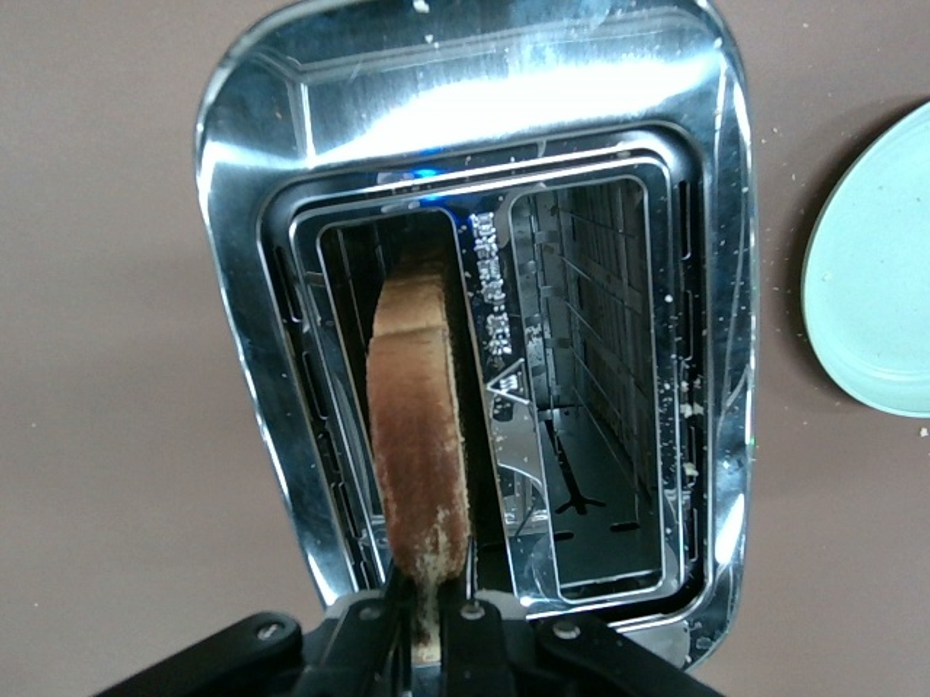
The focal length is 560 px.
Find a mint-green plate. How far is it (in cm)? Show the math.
Position in the image: (879, 278)
Endpoints: (865, 151), (865, 404)
Span in the image = 404 - 151 = 253 px
Real span: about 15.6 cm
Distance from the camera = focal length * real span / span in the image = 560 * 15.6 / 253 = 34.5 cm
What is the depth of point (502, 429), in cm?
17.2
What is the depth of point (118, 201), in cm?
31.6
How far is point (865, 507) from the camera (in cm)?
41.1
